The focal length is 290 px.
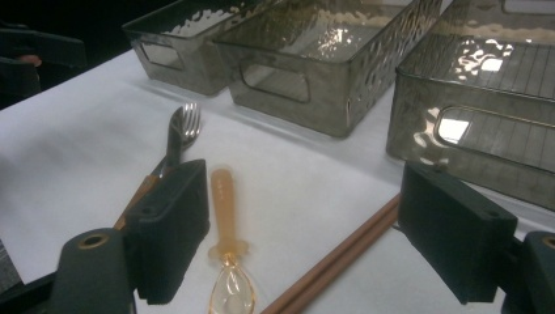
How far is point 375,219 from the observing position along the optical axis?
0.654 feet

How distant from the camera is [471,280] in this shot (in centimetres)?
6.6

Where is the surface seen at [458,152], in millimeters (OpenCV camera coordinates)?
(125, -3, 194)

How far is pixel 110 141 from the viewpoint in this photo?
0.32 metres

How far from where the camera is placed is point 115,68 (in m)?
0.48

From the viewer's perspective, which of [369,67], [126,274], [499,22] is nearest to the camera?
[126,274]

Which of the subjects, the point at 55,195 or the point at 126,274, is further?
the point at 55,195

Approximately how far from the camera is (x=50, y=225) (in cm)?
24.4

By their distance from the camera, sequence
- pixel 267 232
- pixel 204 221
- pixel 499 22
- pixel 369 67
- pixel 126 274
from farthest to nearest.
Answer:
pixel 499 22 > pixel 369 67 > pixel 267 232 > pixel 204 221 > pixel 126 274

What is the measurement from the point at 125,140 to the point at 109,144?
0.059 ft

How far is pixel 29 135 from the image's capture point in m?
0.36

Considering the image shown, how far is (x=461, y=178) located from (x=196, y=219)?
19.8 centimetres

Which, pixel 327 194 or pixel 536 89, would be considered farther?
pixel 536 89

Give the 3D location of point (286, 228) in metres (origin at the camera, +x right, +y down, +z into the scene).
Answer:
(0.006, 0.052, 0.207)

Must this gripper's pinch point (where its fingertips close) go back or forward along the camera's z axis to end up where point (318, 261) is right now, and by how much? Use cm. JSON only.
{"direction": "forward", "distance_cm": 7.3}

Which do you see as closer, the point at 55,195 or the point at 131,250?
the point at 131,250

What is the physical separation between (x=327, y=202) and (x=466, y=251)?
0.15m

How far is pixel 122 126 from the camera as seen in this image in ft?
1.13

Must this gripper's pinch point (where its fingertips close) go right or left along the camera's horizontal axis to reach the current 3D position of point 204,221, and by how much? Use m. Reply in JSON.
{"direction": "left", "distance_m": 0.033}

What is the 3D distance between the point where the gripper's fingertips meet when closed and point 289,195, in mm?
118

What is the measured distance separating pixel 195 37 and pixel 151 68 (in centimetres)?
12.9

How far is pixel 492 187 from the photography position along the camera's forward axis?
19.6cm

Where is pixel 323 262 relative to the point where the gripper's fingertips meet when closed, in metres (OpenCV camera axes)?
(0.021, 0.061, 0.070)

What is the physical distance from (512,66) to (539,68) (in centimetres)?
2.3

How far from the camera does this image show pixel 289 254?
192 mm

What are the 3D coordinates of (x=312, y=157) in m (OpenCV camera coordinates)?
(0.031, 0.001, 0.254)

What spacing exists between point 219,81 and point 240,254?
0.764ft
